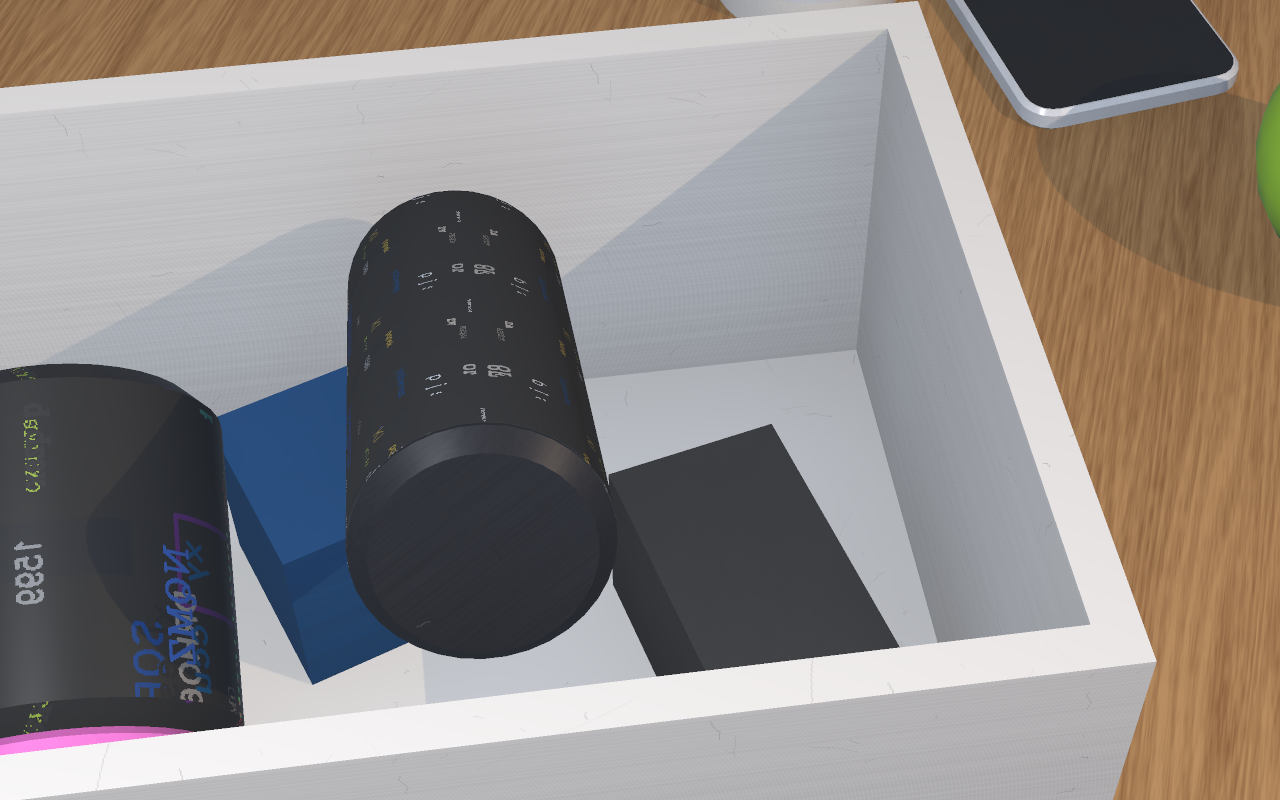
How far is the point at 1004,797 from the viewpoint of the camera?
407 millimetres

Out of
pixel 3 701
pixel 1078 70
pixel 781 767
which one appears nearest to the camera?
pixel 781 767

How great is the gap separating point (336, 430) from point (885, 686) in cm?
18.3

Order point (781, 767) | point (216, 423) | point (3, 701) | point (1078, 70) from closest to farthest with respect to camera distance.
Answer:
point (781, 767) → point (3, 701) → point (216, 423) → point (1078, 70)

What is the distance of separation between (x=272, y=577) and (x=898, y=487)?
169mm

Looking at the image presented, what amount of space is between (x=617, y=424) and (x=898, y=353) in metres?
0.087

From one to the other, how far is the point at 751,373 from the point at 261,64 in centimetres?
17.0

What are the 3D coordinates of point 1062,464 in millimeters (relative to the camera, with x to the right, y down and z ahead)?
(85, 13, 407)

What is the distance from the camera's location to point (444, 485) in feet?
1.256

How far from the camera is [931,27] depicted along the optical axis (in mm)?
689

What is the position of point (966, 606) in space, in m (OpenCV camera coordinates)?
(0.078, 0.049, 0.482)

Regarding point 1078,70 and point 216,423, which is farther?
point 1078,70

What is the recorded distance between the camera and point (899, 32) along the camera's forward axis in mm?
498

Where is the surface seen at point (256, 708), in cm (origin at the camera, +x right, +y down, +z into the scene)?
(-9.7, 7.8, 50.9)

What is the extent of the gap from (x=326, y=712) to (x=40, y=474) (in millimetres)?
105

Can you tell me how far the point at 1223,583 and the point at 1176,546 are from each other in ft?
0.053

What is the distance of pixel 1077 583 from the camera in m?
0.388

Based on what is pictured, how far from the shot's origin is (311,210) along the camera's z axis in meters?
0.519

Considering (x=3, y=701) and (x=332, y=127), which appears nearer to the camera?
(x=3, y=701)

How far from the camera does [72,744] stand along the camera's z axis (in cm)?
42.3

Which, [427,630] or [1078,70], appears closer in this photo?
[427,630]

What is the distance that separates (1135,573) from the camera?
1.761 feet

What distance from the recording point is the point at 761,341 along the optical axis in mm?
579
